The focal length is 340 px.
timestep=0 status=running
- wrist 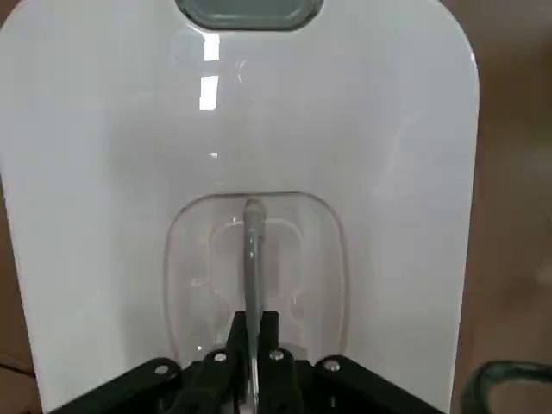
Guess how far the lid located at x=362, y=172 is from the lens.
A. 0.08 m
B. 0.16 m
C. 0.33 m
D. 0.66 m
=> B. 0.16 m
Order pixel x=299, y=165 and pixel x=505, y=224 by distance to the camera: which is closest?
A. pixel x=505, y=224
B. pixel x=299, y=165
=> B. pixel x=299, y=165
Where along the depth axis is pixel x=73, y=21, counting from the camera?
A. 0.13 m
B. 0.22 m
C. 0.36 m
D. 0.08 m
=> A. 0.13 m
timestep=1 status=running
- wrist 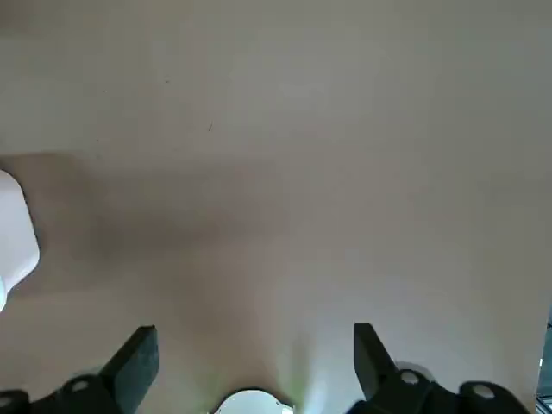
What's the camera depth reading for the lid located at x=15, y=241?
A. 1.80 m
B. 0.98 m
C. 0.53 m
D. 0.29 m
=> C. 0.53 m
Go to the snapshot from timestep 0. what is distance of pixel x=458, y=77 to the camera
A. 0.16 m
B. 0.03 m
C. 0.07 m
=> A. 0.16 m
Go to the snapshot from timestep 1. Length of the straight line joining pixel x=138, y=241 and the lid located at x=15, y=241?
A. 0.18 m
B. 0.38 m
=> A. 0.18 m
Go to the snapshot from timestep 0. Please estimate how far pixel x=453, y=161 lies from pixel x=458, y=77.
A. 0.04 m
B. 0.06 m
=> A. 0.04 m
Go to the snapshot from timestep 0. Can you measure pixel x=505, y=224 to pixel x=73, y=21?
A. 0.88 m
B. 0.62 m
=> B. 0.62 m
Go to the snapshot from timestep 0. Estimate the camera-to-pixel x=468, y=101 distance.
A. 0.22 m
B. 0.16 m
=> B. 0.16 m
